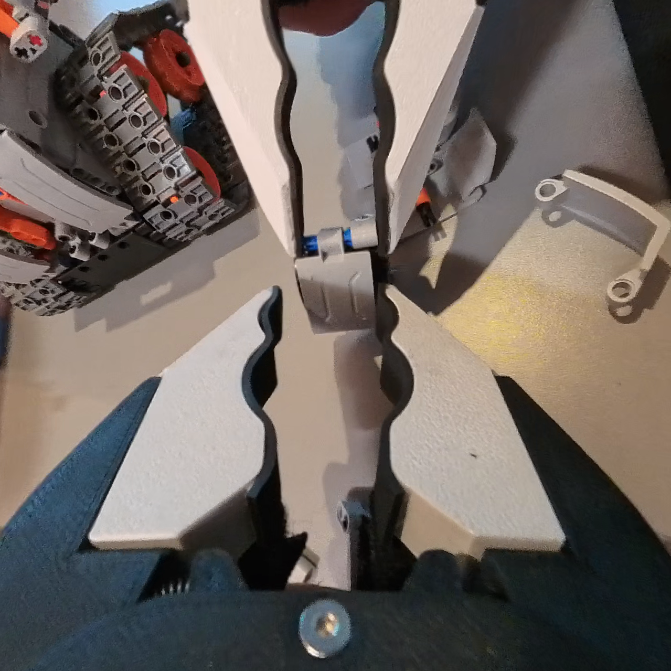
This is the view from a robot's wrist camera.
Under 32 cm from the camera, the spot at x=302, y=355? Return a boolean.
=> true
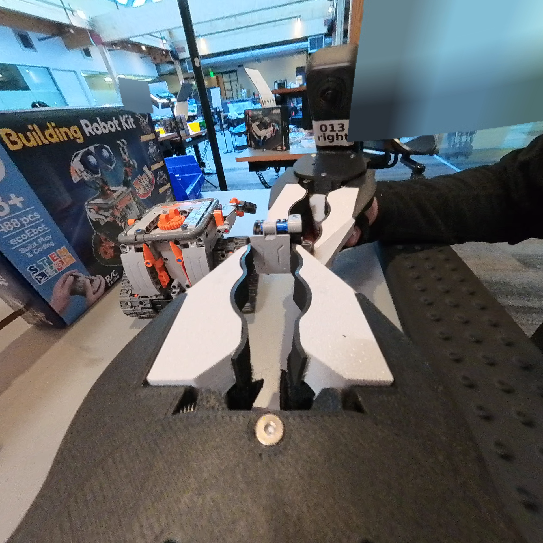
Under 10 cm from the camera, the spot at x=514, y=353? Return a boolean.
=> false
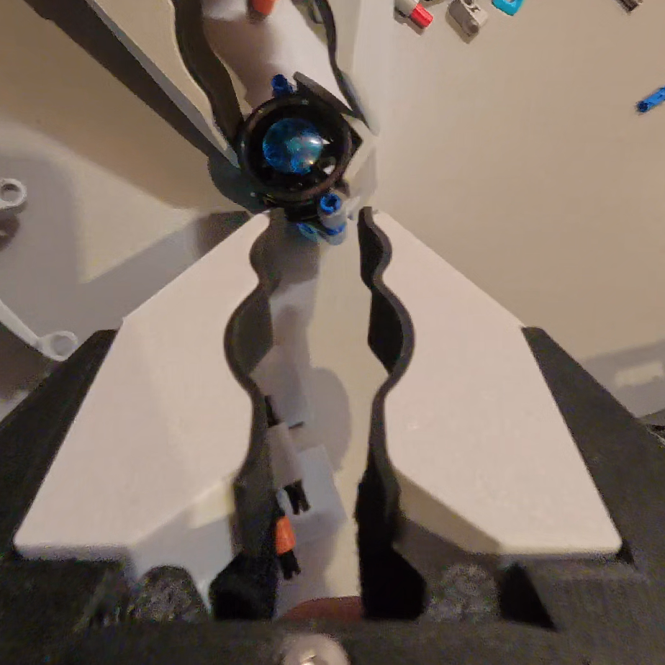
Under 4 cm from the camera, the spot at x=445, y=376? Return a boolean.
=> false
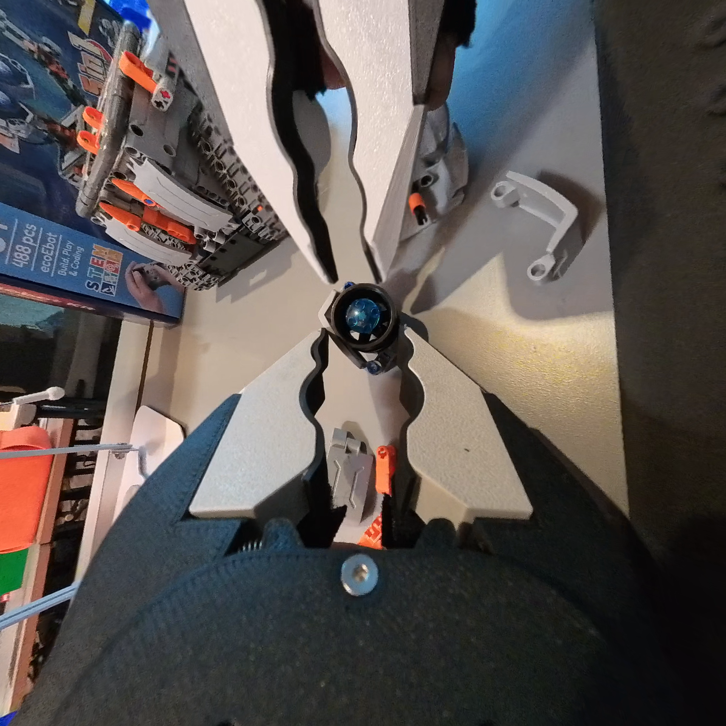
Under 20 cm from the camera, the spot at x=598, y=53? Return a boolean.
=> true
